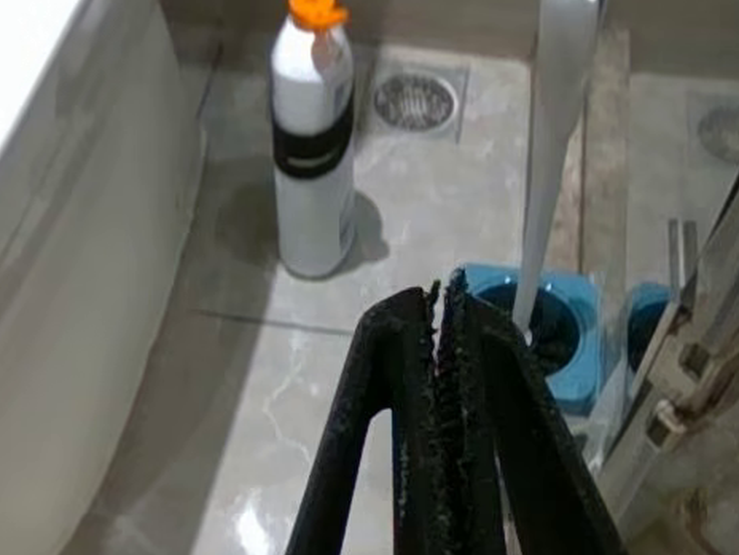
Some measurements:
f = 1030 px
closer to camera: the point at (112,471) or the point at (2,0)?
point at (2,0)
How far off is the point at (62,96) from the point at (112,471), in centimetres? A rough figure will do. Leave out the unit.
38
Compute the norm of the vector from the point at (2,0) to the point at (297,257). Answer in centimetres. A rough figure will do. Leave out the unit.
42
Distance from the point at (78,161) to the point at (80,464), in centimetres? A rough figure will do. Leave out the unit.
29
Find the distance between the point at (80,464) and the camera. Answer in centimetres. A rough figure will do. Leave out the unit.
74
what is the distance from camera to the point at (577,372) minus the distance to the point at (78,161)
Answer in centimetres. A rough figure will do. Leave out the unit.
11
